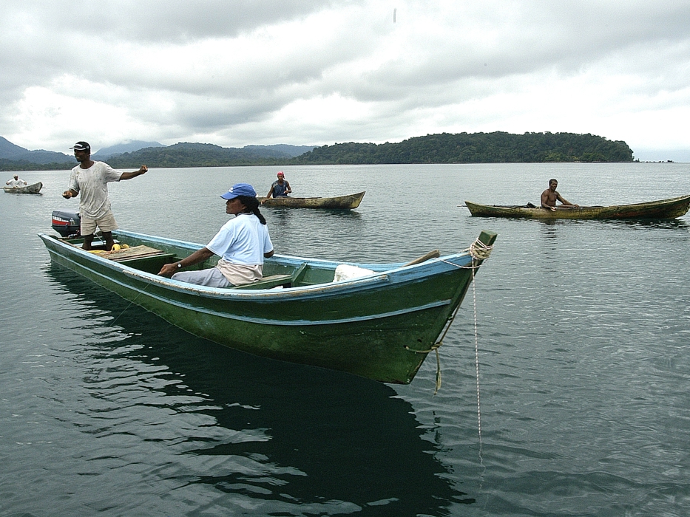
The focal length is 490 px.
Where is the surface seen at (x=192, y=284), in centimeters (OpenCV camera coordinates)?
(-236, 41, 755)

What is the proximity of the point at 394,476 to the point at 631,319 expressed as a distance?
6501mm

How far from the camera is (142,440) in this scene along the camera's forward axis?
5.69m

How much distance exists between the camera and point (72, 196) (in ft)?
34.4

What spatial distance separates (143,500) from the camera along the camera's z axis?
469cm

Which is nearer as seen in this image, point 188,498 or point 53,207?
point 188,498

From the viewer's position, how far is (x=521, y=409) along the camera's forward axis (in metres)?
6.10

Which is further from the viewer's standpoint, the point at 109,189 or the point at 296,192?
the point at 109,189

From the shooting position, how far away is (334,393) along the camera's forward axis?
262 inches

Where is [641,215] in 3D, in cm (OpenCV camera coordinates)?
(1287, -188, 2113)

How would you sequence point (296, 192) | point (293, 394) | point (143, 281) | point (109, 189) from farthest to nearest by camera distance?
point (109, 189) → point (296, 192) → point (143, 281) → point (293, 394)

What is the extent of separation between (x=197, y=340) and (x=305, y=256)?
7.48m

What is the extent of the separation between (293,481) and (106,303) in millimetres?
8027

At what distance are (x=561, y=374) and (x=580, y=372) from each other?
31 centimetres

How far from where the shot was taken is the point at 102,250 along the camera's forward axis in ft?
38.8

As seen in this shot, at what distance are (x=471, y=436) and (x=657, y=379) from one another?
10.5 feet

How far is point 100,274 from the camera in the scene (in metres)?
10.8

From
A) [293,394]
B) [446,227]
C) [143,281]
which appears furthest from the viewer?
[446,227]

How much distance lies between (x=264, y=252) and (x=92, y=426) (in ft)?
11.4

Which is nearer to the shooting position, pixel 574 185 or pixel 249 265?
pixel 249 265

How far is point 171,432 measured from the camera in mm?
5873

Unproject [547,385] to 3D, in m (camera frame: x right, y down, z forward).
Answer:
(2.78, 1.75, 6.68)

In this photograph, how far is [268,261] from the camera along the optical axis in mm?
9228
